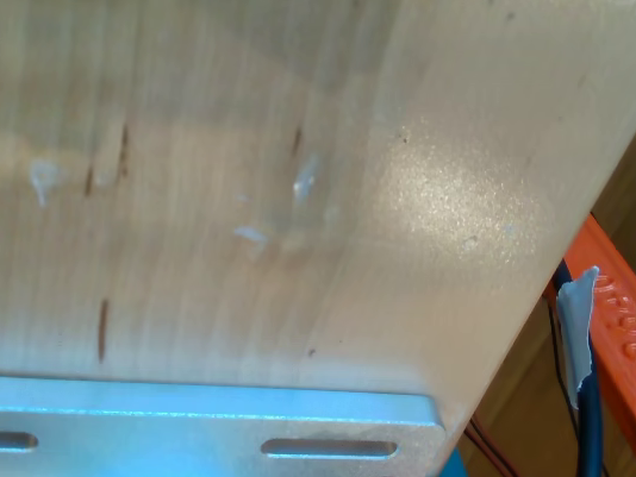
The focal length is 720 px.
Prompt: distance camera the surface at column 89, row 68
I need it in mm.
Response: ~105 mm

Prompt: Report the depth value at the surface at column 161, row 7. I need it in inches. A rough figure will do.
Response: ~4 in

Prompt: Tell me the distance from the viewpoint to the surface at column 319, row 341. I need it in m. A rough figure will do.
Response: ~0.15 m

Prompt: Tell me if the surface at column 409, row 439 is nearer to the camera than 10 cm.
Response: no

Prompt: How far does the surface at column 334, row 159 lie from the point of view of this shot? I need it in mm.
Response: ~121 mm

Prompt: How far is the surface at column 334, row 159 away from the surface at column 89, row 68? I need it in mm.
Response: ~41 mm

